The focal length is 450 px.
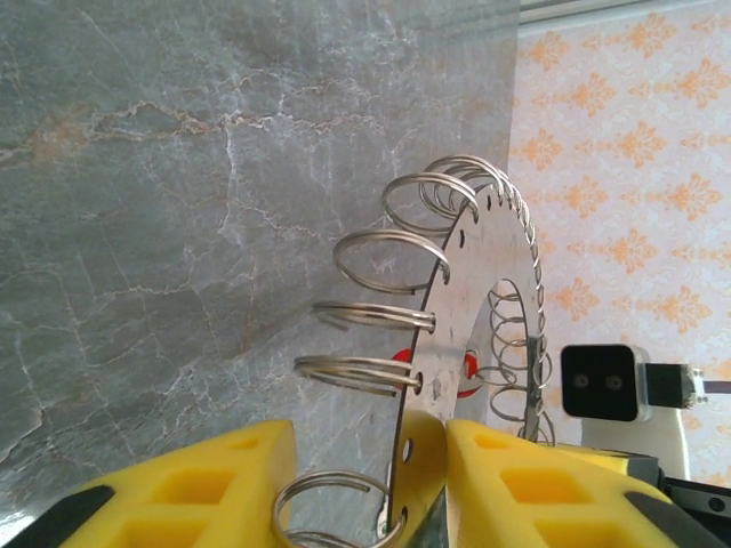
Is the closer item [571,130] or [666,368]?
[666,368]

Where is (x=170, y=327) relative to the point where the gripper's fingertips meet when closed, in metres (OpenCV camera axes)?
(-0.066, -0.017, 0.061)

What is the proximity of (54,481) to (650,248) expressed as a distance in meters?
0.663

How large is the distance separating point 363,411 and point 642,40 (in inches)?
24.61

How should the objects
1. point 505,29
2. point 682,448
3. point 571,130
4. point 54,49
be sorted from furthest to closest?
point 571,130, point 505,29, point 682,448, point 54,49

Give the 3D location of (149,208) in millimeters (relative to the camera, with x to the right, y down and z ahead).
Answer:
(-68, -21, 143)

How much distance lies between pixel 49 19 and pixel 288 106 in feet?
0.321

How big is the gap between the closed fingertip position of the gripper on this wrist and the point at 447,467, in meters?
0.018

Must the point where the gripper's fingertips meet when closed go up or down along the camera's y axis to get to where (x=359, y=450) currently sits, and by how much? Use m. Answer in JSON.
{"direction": "down", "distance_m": 0.077}

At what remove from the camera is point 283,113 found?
19.7 centimetres

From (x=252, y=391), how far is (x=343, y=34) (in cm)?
18.4

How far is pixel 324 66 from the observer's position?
0.221m

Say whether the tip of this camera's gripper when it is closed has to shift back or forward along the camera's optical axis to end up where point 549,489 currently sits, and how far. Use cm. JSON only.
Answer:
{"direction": "back", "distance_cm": 2.1}

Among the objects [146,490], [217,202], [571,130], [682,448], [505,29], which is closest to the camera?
[146,490]

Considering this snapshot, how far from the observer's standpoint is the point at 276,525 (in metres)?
0.083

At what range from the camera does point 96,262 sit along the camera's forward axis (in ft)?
0.427

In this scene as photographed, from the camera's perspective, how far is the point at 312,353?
9.10 inches

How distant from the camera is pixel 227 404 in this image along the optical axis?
0.594 ft

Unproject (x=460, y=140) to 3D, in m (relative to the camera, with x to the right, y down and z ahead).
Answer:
(0.094, -0.125, 0.417)

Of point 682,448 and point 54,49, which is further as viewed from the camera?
point 682,448

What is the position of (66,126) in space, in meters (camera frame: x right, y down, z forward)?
(-0.079, -0.040, 0.120)

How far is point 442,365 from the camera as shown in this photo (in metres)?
0.106

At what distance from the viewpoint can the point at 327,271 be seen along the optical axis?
0.779ft

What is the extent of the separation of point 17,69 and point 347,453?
0.789 ft

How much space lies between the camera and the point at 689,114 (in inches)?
22.32

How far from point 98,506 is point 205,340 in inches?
4.32

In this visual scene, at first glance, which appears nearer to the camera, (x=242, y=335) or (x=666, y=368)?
(x=242, y=335)
